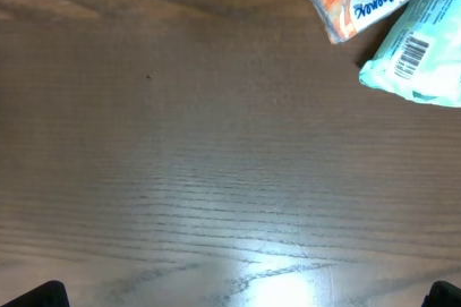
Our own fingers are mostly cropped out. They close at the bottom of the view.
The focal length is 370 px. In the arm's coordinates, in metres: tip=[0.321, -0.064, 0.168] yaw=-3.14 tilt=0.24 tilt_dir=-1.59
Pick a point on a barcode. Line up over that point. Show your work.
Barcode: at (415, 47)
Going straight down, the gripper lands at: (240, 167)
Offset right in the picture ≈ 0.102 m
Offset up in the picture ≈ 0.082 m
Picture right, in the arm's axes = (cos(yaw), sin(yaw)) = (cos(-3.14), sin(-3.14)) = (-1.000, -0.002)
Picture up, in the arm's axes = (-sin(yaw), cos(yaw)) = (0.002, -1.000)
Move = offset right × picture right + offset up × picture up = 0.102 × (-1.000, -0.002) + 0.082 × (0.002, -1.000) = (-0.102, -0.082) m
Goal = tip + move = (0.321, -0.064) + (-0.102, -0.082) = (0.219, -0.146) m
Length of the move = √((-0.102)² + (-0.082)²) = 0.131 m
Already lined up (within 0.02 m)? 0.131 ≥ 0.02, so no
